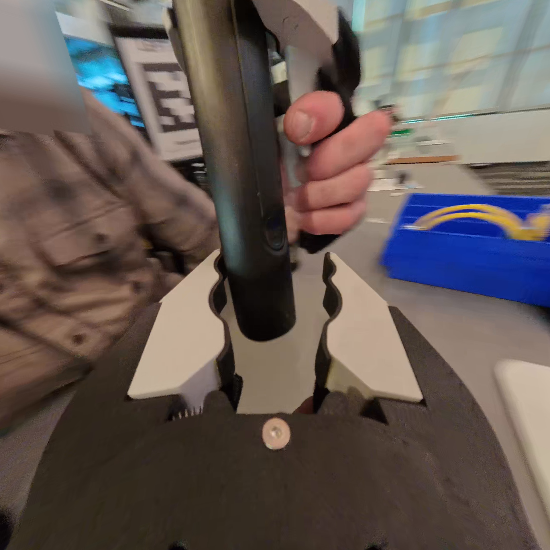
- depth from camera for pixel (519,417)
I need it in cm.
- Roughly 21.9 cm.
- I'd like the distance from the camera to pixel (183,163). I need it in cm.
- Maybe 71.3 cm.
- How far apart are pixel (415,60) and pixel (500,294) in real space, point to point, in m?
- Best guess: 4.980 m.
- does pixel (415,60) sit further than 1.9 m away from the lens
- yes
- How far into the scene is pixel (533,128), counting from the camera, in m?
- I'd say 3.385 m.
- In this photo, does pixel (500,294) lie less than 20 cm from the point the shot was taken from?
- no
